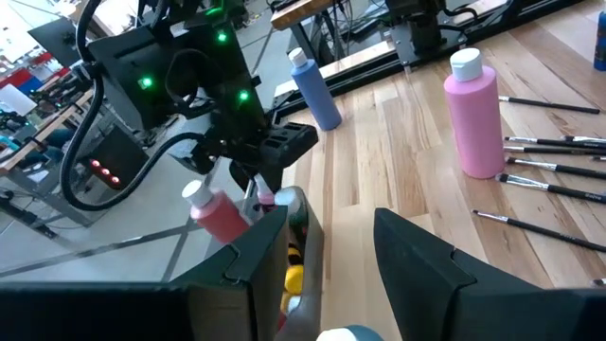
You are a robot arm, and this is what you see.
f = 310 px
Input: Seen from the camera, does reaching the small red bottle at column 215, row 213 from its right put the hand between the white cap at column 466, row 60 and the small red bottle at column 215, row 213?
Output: Yes.
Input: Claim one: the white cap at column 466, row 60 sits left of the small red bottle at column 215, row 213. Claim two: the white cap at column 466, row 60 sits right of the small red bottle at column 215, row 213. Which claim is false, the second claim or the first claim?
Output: The first claim.
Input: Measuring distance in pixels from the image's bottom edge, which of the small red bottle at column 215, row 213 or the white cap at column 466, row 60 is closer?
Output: The small red bottle.
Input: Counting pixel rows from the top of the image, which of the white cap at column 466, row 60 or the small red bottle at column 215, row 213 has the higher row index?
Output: The small red bottle.
